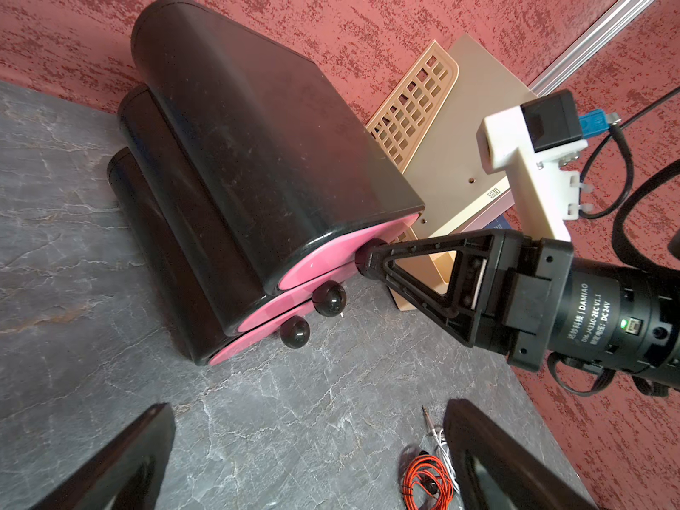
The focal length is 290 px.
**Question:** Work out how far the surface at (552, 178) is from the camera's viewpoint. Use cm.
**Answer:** Approximately 19.1 cm.

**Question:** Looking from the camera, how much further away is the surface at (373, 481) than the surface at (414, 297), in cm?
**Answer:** Approximately 10.1 cm.

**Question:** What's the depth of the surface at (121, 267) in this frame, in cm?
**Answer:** Approximately 24.0 cm.

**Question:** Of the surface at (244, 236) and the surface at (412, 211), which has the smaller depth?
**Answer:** The surface at (244, 236).

